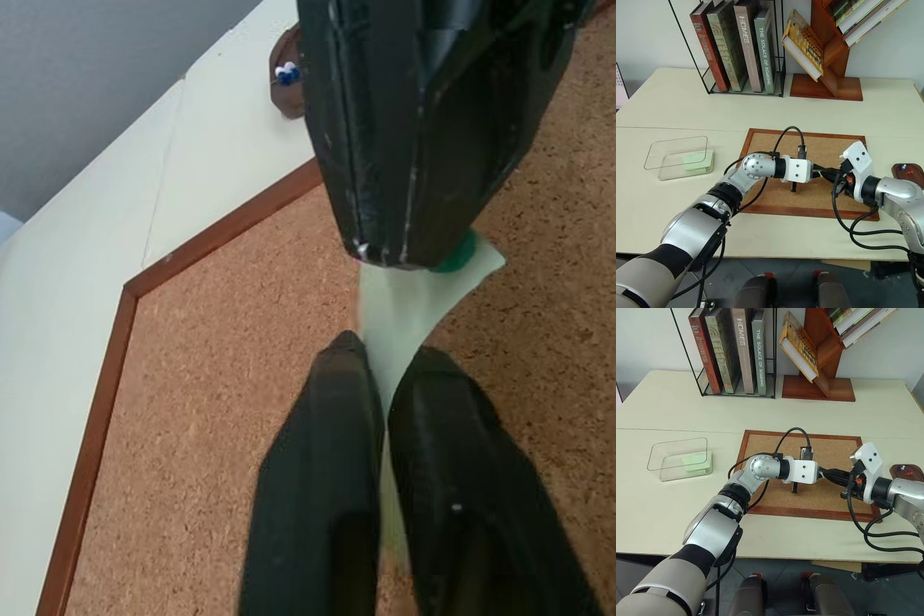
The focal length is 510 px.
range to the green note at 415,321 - 81 mm
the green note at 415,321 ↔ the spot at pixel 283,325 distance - 110 mm
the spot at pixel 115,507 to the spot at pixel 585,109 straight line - 219 mm
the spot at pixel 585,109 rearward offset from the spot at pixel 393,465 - 74 mm
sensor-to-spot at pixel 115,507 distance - 204 mm
